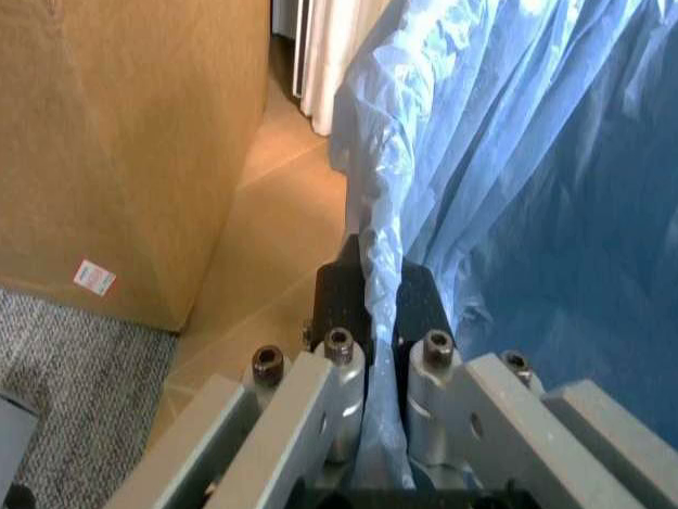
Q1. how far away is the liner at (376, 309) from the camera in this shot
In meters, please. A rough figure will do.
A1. 0.10m.

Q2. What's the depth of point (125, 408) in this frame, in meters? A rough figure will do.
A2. 0.38m.

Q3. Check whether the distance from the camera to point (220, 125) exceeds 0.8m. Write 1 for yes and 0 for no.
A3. 0

